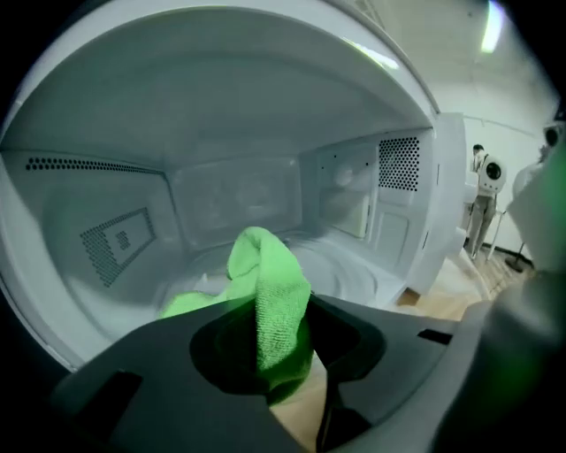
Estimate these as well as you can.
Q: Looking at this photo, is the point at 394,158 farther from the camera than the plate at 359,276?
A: no
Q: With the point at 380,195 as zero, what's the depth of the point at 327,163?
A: around 0.073 m
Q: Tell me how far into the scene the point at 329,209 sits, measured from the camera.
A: around 0.248 m
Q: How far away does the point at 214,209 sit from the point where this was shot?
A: around 0.258 m
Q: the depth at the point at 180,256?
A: around 0.216 m
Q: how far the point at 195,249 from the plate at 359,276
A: around 0.309 m
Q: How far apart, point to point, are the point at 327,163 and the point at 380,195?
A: around 0.115 m
